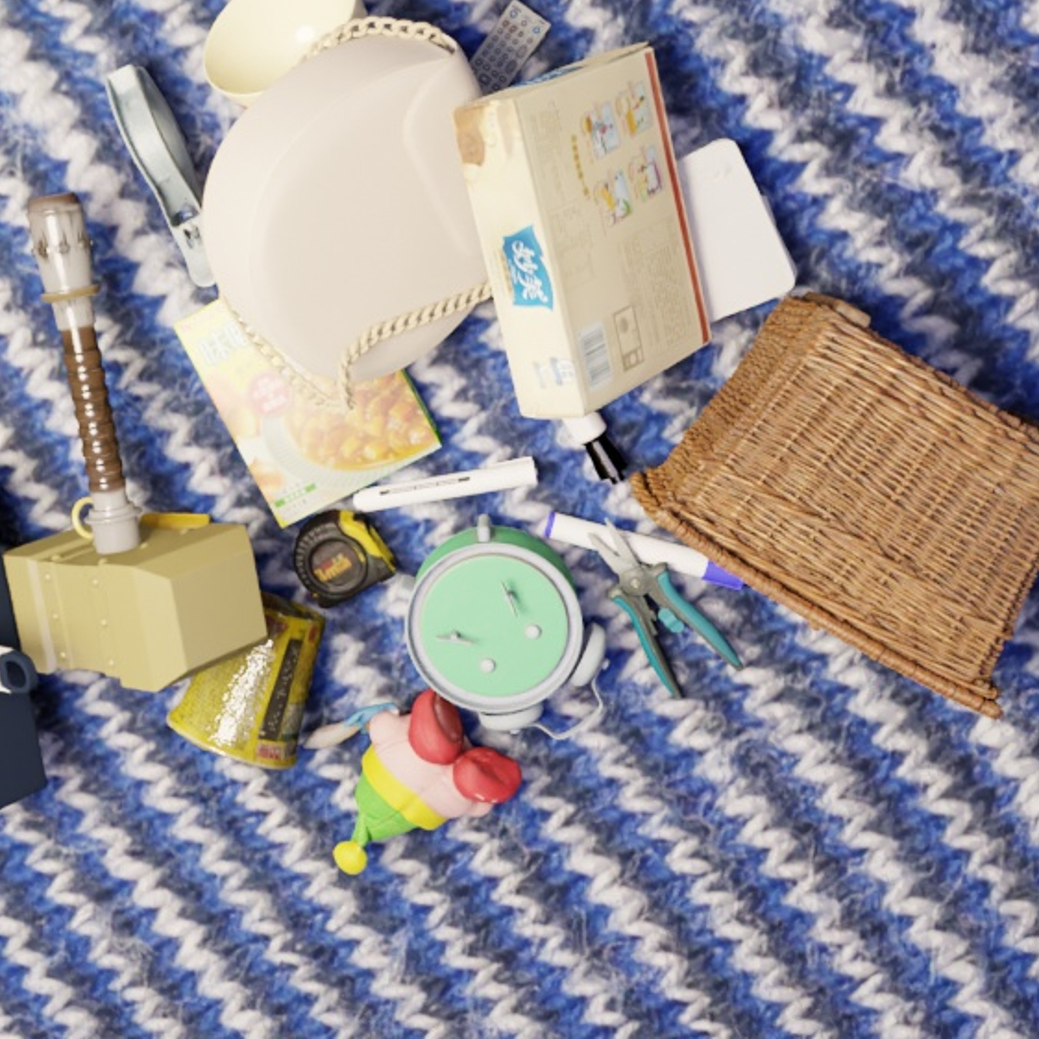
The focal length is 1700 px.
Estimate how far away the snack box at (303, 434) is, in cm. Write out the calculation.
Opposite edges: (220, 299), (329, 506)
True size parallel to the image plane ≈ 16.7 cm
Size in the image = √((329 - 220)² + (506 - 299)²) = 234 px
Depth = focal length × true size / size in the image = 1700 × 16.7 / 234 = 121.3 cm
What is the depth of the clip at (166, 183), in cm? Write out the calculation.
Opposite edges: (110, 72), (215, 283)
True size parallel to the image plane ≈ 16.5 cm
Size in the image = √((215 - 110)² + (283 - 72)²) = 236 px
Depth = focal length × true size / size in the image = 1700 × 16.5 / 236 = 118.9 cm
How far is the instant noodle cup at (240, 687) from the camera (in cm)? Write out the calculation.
Opposite edges: (280, 597), (223, 756)
True size parallel to the image plane ≈ 12.2 cm
Size in the image = √((280 - 223)² + (756 - 597)²) = 169 px
Depth = focal length × true size / size in the image = 1700 × 12.2 / 169 = 122.7 cm
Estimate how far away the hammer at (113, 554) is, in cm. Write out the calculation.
Opposite edges: (47, 196), (157, 690)
True size parallel to the image plane ≈ 34.7 cm
Size in the image = √((157 - 47)² + (690 - 196)²) = 506 px
Depth = focal length × true size / size in the image = 1700 × 34.7 / 506 = 116.6 cm
